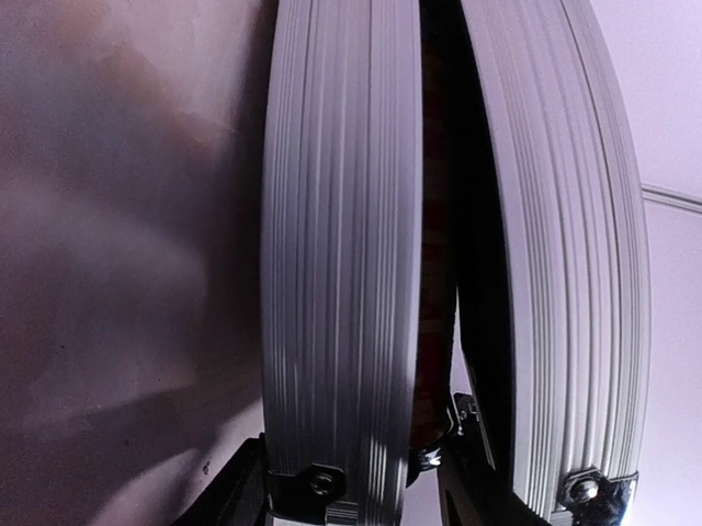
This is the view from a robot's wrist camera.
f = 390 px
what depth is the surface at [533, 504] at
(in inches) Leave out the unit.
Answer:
2.4
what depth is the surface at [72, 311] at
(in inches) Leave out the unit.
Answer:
1.9
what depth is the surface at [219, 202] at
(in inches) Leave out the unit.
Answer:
3.4
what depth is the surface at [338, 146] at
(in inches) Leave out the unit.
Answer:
2.7
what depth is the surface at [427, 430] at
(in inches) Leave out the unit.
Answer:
3.3
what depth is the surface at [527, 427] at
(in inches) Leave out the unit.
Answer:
2.5
